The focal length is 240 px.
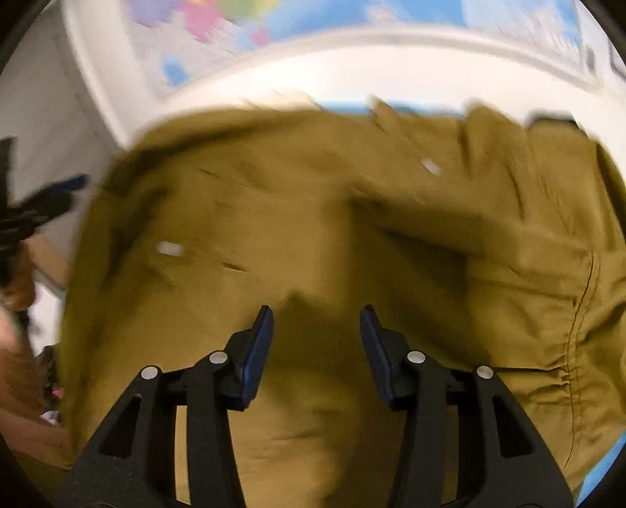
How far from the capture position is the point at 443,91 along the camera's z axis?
0.644 feet

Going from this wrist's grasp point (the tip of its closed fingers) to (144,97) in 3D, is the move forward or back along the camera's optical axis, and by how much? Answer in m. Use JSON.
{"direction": "forward", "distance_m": 0.390}

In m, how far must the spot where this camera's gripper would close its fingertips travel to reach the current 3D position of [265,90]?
0.38

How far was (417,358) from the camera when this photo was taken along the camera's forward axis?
0.07 metres

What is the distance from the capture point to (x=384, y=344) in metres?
0.08

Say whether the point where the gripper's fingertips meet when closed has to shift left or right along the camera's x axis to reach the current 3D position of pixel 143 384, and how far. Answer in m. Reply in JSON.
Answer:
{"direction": "left", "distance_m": 0.056}

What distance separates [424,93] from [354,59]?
0.10 meters

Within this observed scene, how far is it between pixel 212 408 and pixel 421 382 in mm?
59

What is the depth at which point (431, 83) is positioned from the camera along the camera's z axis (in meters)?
0.20

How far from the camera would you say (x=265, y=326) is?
9.5 centimetres

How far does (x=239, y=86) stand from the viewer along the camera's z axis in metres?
0.34

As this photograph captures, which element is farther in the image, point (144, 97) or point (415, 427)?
point (144, 97)

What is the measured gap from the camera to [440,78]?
0.19m

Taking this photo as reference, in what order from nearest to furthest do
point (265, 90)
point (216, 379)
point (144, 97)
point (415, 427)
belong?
point (415, 427) → point (216, 379) → point (265, 90) → point (144, 97)

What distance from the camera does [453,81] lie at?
0.589 ft

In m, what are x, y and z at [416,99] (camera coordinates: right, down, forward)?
(0.121, -0.185, 0.223)

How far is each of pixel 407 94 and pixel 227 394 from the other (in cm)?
31.7

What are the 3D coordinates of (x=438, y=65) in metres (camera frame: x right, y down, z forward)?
(0.134, -0.206, 0.175)

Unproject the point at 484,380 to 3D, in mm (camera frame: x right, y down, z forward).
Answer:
(55, 41, 56)

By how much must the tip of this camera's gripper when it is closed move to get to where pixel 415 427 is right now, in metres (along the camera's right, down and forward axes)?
(0.023, 0.005, -0.086)

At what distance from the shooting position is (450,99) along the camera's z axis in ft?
0.65

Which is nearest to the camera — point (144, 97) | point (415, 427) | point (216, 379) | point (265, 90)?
point (415, 427)

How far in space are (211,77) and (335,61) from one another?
279mm

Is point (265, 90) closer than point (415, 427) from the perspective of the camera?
No
